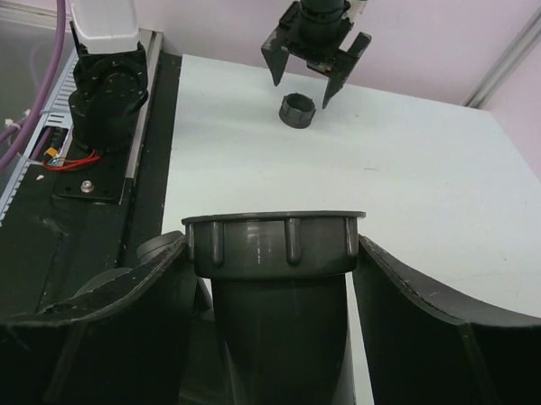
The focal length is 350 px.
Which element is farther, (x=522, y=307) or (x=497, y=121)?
(x=497, y=121)

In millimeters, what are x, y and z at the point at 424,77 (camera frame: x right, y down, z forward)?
(346, -283, 785)

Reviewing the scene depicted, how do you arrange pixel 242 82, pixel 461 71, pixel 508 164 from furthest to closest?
1. pixel 461 71
2. pixel 508 164
3. pixel 242 82

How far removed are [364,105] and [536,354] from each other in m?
0.702

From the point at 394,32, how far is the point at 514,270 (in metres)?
0.493

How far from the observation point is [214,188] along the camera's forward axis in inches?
18.53

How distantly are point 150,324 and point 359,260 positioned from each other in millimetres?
76

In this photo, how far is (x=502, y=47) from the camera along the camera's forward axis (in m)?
0.746

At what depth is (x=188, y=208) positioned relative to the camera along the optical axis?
44.0 centimetres

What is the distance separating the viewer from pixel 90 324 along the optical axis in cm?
6.3

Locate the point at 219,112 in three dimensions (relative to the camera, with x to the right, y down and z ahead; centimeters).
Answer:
(-8.2, -14.6, 57.5)

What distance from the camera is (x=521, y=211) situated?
60.4cm

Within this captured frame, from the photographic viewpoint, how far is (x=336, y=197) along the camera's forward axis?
20.33 inches

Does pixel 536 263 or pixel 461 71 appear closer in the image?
pixel 536 263

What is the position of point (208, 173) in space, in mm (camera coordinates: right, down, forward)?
(-85, -39, 485)

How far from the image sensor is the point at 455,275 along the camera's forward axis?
1.562ft

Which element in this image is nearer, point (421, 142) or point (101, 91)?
point (101, 91)

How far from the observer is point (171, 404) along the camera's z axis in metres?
0.108

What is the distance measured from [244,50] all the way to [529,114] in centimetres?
60.4

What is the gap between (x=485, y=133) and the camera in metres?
0.744

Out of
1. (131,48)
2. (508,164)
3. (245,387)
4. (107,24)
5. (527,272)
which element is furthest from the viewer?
(508,164)

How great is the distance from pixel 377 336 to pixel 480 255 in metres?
0.488

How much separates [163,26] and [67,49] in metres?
0.171
